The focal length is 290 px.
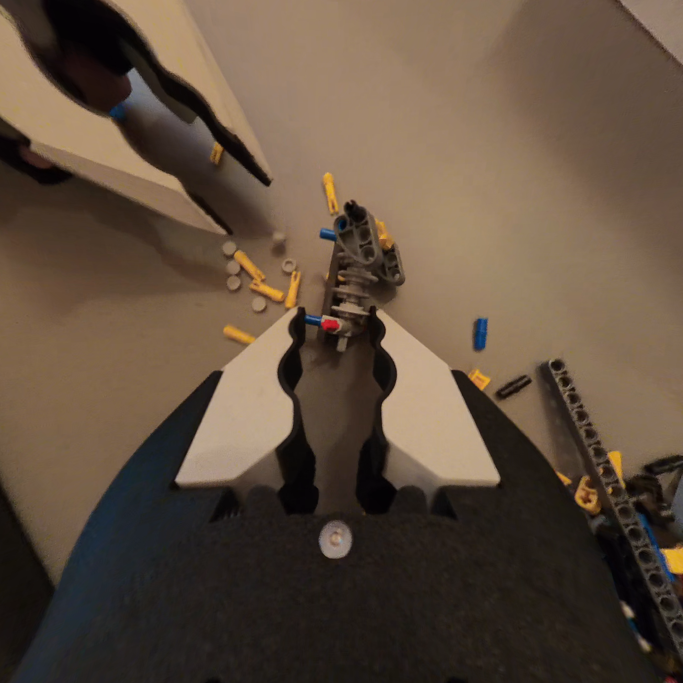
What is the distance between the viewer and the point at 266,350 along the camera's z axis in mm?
103

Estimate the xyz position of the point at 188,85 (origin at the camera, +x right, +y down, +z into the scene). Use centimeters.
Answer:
(-5.7, -9.6, 10.8)

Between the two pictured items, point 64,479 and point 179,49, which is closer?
point 179,49

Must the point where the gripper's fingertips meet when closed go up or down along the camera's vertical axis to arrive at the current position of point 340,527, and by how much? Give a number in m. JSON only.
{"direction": "down", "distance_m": 0.049}

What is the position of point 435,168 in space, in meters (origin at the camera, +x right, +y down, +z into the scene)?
(0.051, -0.094, 0.156)

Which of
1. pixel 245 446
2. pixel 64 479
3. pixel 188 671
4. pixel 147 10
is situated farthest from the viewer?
pixel 64 479

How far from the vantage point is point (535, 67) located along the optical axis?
15.3 cm

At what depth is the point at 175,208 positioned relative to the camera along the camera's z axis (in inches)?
4.62

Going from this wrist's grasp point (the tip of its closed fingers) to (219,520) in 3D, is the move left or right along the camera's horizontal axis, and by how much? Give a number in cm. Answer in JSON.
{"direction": "left", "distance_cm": 2.4}

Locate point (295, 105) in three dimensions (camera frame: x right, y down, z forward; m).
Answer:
(-0.027, -0.137, 0.166)

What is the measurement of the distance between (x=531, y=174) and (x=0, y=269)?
1.042 ft

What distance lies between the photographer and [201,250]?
6.59 inches

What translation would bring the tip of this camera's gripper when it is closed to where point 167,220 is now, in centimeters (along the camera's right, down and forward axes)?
(-10.2, -5.7, 1.8)

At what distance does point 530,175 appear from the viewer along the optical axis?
15.1cm

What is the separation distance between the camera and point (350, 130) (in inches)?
6.39

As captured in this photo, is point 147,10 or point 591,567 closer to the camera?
point 591,567

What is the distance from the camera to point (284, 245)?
0.163 metres

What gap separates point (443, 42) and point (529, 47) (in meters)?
0.045

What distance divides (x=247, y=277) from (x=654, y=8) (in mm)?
245

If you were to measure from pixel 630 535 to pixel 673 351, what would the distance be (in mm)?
89

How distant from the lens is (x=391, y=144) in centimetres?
15.9

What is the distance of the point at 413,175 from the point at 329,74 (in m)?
0.078

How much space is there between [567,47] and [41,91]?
23.7cm

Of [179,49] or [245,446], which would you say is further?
[179,49]

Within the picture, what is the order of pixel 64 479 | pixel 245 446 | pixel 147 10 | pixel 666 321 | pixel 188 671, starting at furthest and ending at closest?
1. pixel 64 479
2. pixel 666 321
3. pixel 147 10
4. pixel 245 446
5. pixel 188 671

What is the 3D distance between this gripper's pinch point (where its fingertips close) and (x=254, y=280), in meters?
0.052

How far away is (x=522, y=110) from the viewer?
15.3 cm
